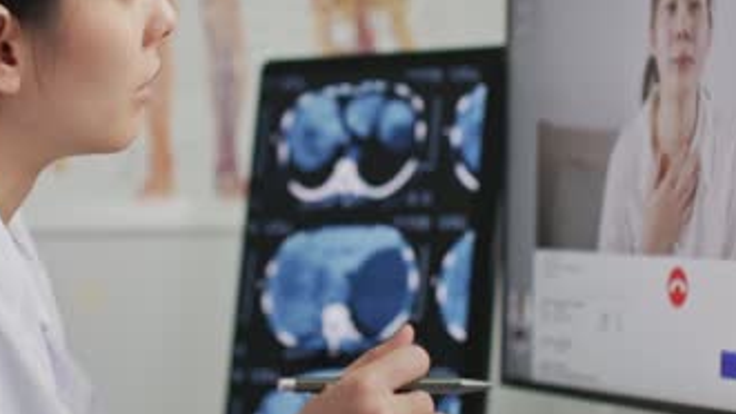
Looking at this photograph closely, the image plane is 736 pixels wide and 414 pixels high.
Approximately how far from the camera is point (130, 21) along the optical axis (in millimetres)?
1145

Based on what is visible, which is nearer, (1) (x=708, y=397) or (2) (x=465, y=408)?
(1) (x=708, y=397)

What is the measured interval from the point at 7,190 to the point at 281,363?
658mm

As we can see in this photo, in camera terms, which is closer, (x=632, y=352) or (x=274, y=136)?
(x=632, y=352)

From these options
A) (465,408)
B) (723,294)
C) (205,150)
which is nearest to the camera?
(723,294)

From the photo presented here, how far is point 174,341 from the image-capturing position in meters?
2.13

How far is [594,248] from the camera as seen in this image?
1540 mm

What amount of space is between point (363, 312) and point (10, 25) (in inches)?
28.9

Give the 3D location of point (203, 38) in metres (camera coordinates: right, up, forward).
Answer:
(-0.21, 0.21, 2.11)

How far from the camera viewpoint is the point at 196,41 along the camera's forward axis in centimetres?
211

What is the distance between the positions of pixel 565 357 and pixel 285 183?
399 millimetres

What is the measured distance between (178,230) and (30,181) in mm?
940

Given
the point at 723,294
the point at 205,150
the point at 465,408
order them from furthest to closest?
the point at 205,150 → the point at 465,408 → the point at 723,294

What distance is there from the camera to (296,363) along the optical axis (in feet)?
5.80

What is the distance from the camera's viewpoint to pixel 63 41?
3.66ft

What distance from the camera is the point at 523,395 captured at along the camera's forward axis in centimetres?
221

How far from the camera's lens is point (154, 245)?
2.12 meters

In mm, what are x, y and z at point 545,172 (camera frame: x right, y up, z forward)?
(169, 33, 1604)

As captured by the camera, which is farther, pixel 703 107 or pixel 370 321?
pixel 370 321

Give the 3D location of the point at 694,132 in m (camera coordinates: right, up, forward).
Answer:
(0.28, 0.06, 1.44)

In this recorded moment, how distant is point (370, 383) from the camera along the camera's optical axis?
1.07 m

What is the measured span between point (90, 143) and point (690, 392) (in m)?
0.58

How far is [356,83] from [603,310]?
42 centimetres
